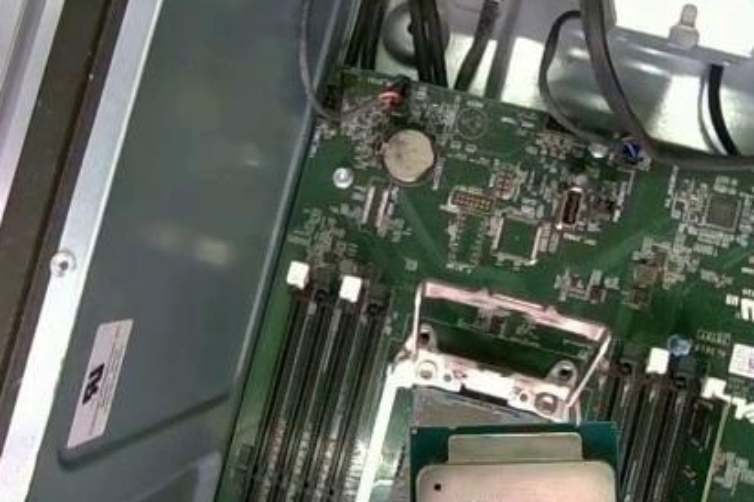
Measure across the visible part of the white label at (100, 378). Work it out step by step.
Physical span ≈ 3.0 cm
Opposite edges: (84, 442), (116, 322)
Apparent span = √((116 − 84)² + (442 − 322)²) = 124 px
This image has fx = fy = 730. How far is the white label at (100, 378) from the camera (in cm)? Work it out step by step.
Distance from the camera = focal length × physical span / apparent span = 730 × 3.0 / 124 = 17.7 cm
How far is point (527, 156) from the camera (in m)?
0.283
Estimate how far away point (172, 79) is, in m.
0.173
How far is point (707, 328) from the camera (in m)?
0.276
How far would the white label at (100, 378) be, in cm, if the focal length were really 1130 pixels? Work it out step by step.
Distance from the camera = focal length × physical span / apparent span = 1130 × 3.0 / 124 = 27.3 cm
